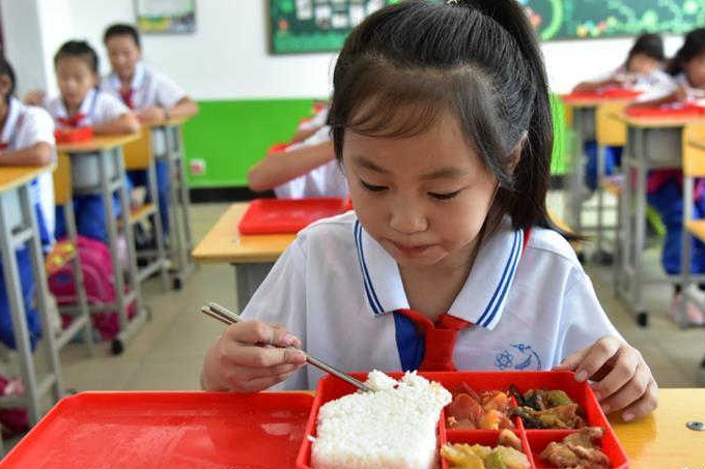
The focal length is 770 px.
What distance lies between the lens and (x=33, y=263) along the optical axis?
252cm

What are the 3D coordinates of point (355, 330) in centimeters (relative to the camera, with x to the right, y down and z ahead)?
(0, 13, 106)

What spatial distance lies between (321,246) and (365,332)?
0.14 metres

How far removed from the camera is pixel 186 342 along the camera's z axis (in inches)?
128

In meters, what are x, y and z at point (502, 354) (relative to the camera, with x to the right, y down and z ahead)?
(0.20, 0.16, 1.02)

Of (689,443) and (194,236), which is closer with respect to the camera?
(689,443)

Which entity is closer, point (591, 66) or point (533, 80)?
point (533, 80)

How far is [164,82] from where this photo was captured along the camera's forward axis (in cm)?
489

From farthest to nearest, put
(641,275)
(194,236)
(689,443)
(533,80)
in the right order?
(194,236), (641,275), (533,80), (689,443)

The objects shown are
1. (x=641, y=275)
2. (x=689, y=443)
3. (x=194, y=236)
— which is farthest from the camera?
(x=194, y=236)

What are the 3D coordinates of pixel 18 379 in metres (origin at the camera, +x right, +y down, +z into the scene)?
(-1.13, 0.49, 2.63)

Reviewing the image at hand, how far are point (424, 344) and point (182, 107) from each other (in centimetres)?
404

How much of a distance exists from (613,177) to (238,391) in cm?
363

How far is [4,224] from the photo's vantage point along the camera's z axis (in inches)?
89.0

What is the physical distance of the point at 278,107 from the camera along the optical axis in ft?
19.9

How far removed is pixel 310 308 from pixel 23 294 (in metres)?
1.90

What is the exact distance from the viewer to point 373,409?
708mm

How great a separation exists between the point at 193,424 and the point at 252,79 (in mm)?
5496

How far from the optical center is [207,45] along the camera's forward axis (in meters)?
6.00

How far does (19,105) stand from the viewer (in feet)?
10.0

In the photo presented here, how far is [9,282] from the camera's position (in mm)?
2300

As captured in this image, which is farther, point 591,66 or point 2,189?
point 591,66

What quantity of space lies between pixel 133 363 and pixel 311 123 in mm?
1178
